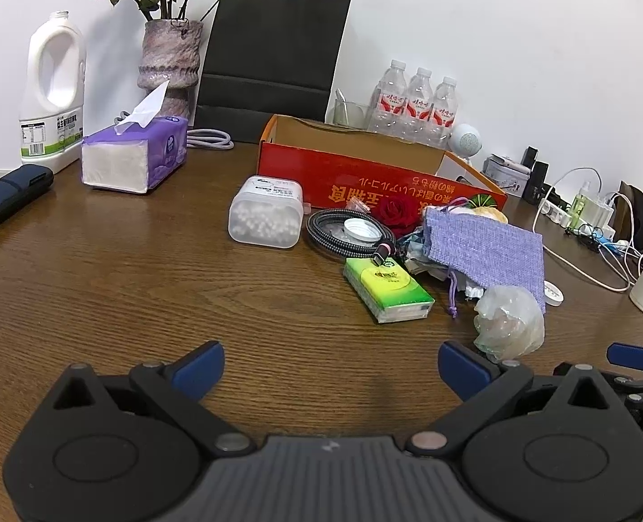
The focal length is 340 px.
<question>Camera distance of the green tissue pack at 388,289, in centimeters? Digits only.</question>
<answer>25.0</answer>
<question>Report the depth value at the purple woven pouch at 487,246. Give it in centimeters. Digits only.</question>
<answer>30.7</answer>
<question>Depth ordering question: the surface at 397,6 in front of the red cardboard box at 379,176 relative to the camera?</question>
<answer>no</answer>
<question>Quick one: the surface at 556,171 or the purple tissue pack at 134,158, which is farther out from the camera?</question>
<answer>surface at 556,171</answer>
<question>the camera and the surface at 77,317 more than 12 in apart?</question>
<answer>no</answer>
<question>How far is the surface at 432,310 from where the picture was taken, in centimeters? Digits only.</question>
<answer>27.4</answer>
